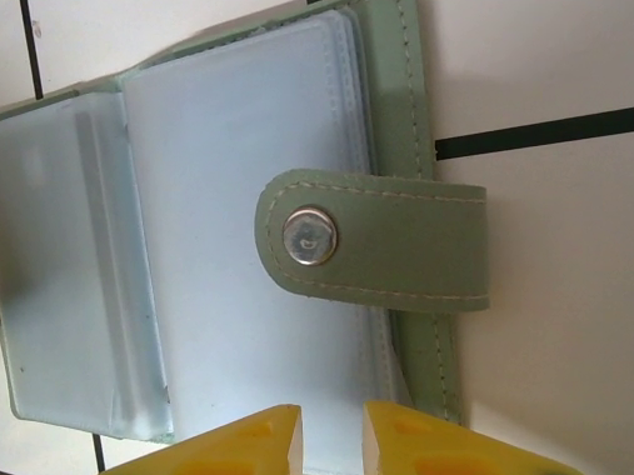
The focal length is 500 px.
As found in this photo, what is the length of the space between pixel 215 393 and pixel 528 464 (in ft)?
0.24

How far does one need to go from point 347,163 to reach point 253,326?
0.139ft

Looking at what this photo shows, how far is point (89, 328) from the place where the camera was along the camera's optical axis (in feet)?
0.46

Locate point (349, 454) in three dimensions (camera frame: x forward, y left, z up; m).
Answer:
(0.103, -0.007, -0.046)

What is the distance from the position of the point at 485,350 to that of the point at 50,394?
0.438 feet

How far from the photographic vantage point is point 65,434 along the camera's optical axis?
17.0cm

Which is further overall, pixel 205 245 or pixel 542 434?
pixel 205 245

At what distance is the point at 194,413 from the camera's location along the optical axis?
12.2 cm

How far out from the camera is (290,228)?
0.09 metres

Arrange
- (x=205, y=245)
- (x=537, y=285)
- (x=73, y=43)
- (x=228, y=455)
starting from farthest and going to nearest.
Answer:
(x=73, y=43), (x=205, y=245), (x=537, y=285), (x=228, y=455)

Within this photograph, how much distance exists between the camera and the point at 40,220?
0.15 meters

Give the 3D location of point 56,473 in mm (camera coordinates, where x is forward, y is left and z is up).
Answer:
(176, 94, -85)

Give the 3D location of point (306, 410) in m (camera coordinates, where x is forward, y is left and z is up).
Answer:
(0.105, 0.002, -0.037)

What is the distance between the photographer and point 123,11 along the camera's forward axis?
0.13 m

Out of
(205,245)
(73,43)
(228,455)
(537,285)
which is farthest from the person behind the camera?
(73,43)

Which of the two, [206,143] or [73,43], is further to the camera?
[73,43]

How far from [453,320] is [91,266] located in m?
0.10

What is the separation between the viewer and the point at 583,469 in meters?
0.09

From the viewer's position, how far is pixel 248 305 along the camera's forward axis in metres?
0.11

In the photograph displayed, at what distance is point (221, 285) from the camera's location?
113 mm

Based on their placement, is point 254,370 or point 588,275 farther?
point 254,370
